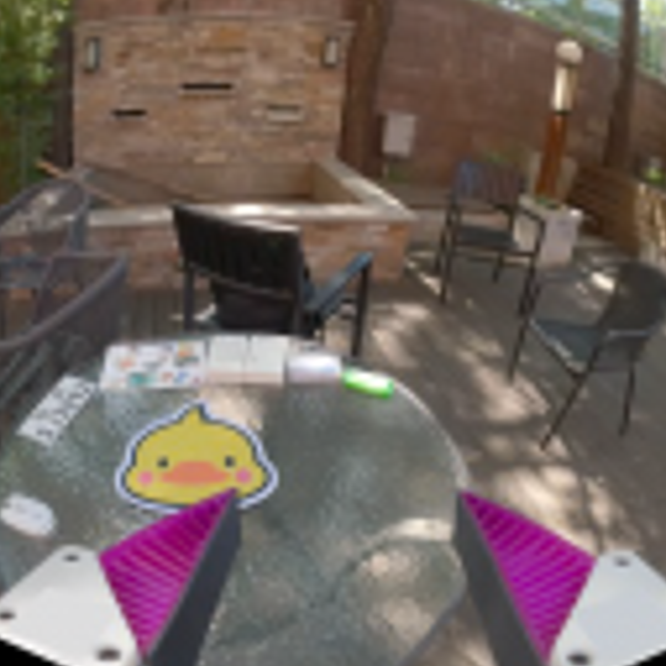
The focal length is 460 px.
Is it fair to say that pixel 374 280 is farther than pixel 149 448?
Yes

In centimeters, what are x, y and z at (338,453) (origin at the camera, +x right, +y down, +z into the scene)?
(0.8, 19.4, 72.3)

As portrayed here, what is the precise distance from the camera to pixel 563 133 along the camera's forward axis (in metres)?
3.651

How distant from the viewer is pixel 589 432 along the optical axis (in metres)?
1.894

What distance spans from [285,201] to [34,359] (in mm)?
3482

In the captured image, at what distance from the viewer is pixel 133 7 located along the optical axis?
3.079 m

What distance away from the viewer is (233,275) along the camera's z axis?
4.671 feet

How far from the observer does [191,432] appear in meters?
0.724

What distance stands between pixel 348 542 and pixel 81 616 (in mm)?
560

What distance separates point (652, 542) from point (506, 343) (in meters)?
1.450

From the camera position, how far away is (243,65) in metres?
3.573

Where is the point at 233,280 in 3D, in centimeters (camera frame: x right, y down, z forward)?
(-31.9, -16.7, 144.0)

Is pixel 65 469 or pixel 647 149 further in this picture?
pixel 647 149

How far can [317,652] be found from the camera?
17.16 inches

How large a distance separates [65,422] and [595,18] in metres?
6.541

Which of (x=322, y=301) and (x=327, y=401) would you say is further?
(x=322, y=301)

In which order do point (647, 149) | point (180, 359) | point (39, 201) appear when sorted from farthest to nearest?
point (647, 149), point (39, 201), point (180, 359)

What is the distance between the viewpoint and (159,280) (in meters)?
2.603

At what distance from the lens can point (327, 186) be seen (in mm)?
3791

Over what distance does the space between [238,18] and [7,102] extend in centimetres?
212.9

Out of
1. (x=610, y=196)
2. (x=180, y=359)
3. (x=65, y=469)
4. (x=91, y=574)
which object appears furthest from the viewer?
(x=610, y=196)

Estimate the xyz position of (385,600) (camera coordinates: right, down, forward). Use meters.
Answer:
(0.064, 0.337, 0.504)

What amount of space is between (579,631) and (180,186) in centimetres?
445.0
